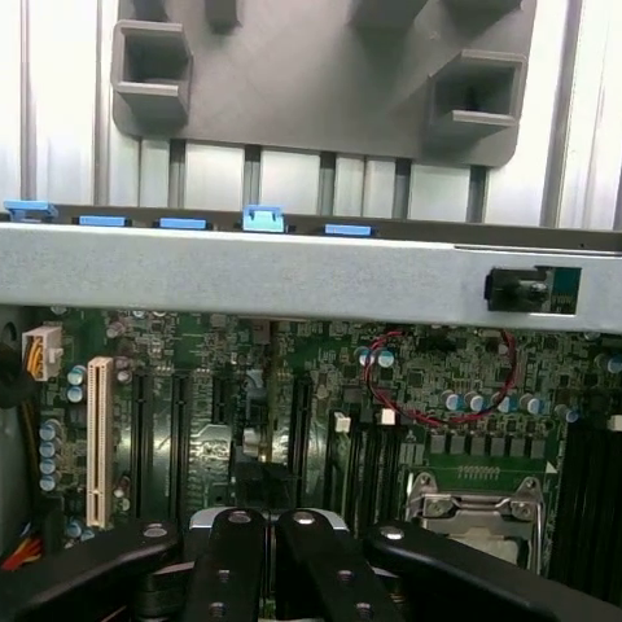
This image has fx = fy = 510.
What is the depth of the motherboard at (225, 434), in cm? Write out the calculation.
True span ~ 27.2 cm
Endpoints: (42, 425), (564, 452)
Span in pixels = sqrt((564 - 42)**2 + (452 - 425)**2) = 523 px
Depth = focal length * true span / span in pixels = 510 * 27.2 / 523 = 26.5 cm
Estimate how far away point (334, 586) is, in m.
0.080
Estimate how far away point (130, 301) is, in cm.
10.6
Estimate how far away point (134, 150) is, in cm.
27.1
